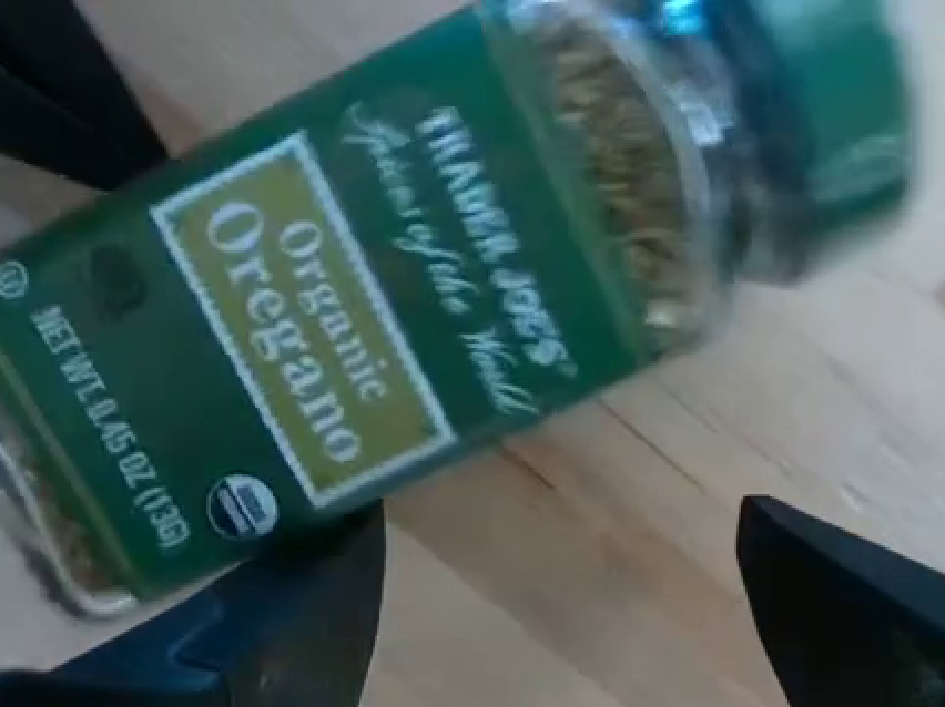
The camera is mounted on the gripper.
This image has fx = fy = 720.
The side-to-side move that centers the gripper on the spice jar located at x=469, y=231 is 1.4 cm left.
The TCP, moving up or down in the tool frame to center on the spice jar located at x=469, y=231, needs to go 4.6 cm up.
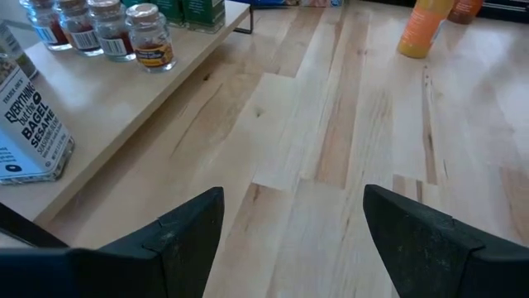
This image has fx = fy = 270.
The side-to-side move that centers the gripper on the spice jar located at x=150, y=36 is 12.6 cm left.
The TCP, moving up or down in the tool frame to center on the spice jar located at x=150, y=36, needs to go 7.3 cm up.
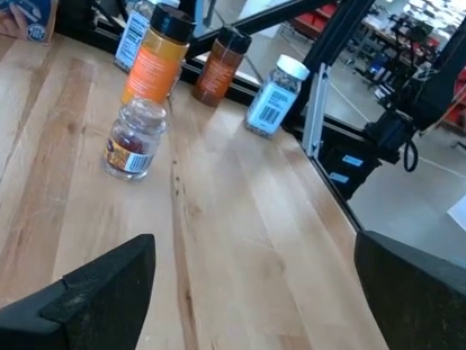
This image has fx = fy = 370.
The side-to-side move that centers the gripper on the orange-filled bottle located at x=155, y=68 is 7.5 cm left.
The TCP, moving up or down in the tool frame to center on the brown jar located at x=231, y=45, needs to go 6.3 cm up.
